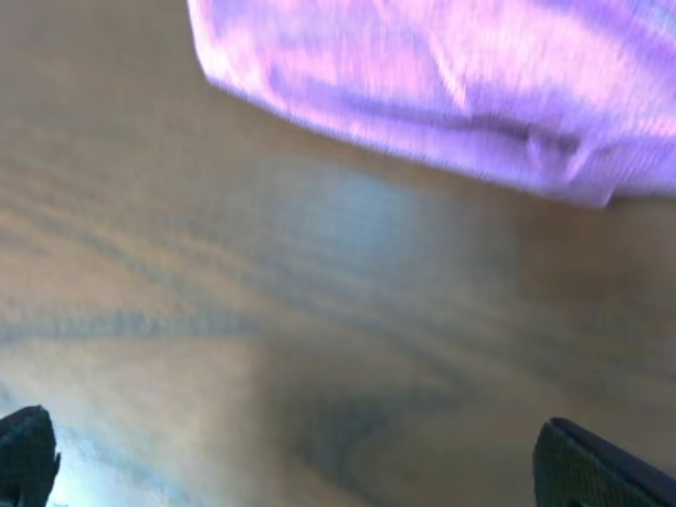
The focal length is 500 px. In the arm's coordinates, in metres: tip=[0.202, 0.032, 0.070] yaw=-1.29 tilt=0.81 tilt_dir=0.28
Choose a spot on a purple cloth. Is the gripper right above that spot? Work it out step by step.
Purple cloth: at (545, 96)
Going straight down, the gripper lands at: (291, 462)
Error right in the picture ≈ 0.092 m
Error up in the picture ≈ 0.123 m
Picture right, in the arm's axes = (cos(yaw), sin(yaw)) = (cos(-1.29), sin(-1.29)) = (0.277, -0.961)
Picture up, in the arm's axes = (-sin(yaw), cos(yaw)) = (0.961, 0.277)
Move = error right × picture right + error up × picture up = 0.092 × (0.277, -0.961) + 0.123 × (0.961, 0.277) = (0.144, -0.054) m
Target = tip + move = (0.202, 0.032) + (0.144, -0.054) = (0.346, -0.022) m
Distance to move = √(0.144² + (-0.054)²) = 0.154 m
Lined up (within 0.02 m)? 0.154 ≥ 0.02, so no
